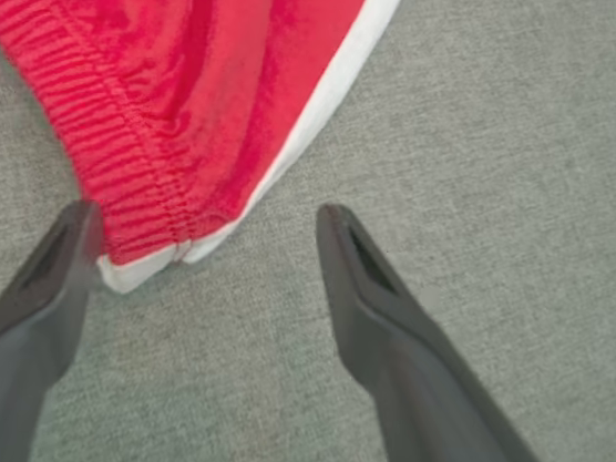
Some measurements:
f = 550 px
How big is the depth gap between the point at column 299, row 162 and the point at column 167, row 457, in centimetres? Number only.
2.6
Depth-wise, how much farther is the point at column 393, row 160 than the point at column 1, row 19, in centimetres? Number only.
5.5
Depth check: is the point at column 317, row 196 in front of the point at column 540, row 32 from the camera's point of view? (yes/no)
Yes.
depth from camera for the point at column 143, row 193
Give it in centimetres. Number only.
11.0
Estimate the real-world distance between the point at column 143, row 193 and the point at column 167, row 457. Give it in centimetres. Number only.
6.2
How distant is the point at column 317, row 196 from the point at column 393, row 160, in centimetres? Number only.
2.8
